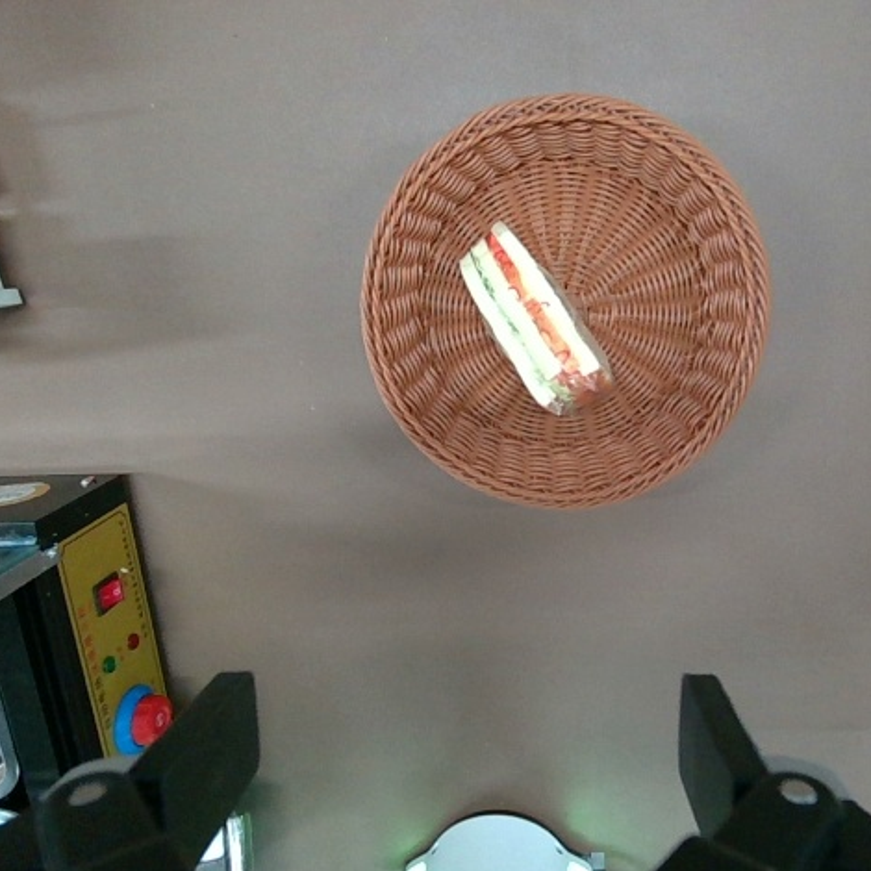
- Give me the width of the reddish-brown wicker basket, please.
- 0.290 metres.
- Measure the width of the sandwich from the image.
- 0.053 metres.
